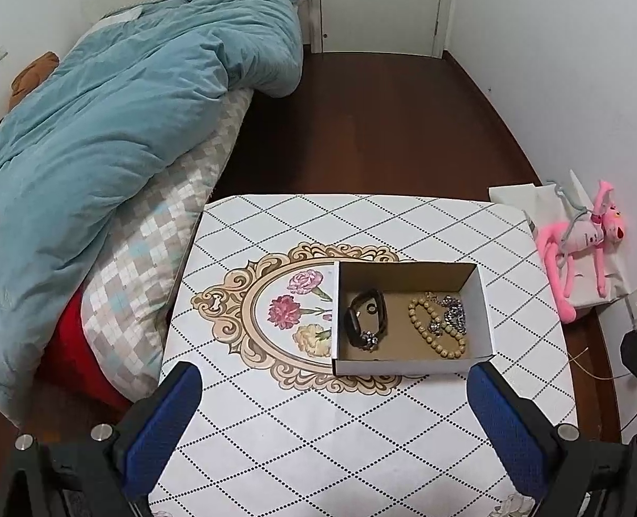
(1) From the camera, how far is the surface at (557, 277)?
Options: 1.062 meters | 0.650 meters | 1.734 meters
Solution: 0.650 meters
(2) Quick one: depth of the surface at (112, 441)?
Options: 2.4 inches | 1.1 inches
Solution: 2.4 inches
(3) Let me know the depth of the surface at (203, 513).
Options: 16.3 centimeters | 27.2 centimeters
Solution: 27.2 centimeters
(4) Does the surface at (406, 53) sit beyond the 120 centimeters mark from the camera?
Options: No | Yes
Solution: Yes
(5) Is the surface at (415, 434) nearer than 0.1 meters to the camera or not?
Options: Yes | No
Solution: No
